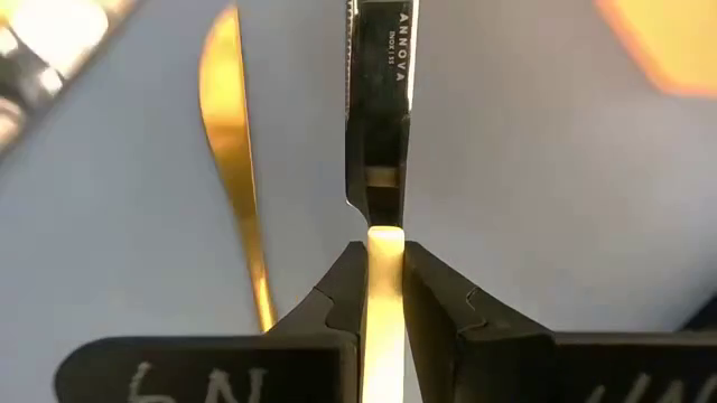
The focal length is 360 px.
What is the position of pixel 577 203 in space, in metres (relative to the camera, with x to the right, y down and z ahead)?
(0.097, 0.002, 0.158)

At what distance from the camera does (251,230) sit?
0.14 meters

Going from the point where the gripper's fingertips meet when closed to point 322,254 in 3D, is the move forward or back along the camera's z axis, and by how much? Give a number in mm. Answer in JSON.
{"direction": "forward", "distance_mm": 38}

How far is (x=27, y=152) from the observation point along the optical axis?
12.2 cm

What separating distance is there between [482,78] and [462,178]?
1.55 inches

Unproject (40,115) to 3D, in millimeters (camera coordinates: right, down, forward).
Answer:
(-103, -27, 118)

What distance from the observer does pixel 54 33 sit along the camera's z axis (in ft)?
0.37

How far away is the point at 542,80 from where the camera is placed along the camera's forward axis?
14.3 centimetres

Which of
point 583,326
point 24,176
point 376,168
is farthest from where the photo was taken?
point 583,326

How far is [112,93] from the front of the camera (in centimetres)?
12.2

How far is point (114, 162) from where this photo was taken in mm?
128

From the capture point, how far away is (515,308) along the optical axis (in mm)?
166

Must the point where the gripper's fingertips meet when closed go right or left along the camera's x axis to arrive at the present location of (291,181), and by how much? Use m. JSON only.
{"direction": "left", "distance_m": 0.035}

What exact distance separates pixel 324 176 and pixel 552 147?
3.75 inches

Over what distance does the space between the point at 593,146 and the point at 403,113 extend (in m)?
0.11

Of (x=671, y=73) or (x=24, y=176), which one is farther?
(x=671, y=73)

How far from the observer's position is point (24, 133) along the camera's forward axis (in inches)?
4.68

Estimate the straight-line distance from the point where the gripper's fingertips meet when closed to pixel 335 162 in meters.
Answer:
0.05

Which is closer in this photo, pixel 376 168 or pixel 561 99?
pixel 376 168

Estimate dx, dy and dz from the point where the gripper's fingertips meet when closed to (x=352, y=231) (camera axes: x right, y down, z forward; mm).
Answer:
(-12, -5, 38)

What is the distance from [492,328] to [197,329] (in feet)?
0.42

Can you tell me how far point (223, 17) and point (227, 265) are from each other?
0.295 feet

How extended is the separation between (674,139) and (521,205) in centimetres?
7.4

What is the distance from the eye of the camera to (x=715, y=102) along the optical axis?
0.15 meters

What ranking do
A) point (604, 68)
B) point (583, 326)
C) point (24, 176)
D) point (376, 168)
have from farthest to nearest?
point (583, 326) > point (604, 68) > point (24, 176) > point (376, 168)

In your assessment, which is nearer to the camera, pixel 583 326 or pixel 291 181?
pixel 291 181

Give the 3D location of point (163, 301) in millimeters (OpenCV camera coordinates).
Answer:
(-76, 41, 143)
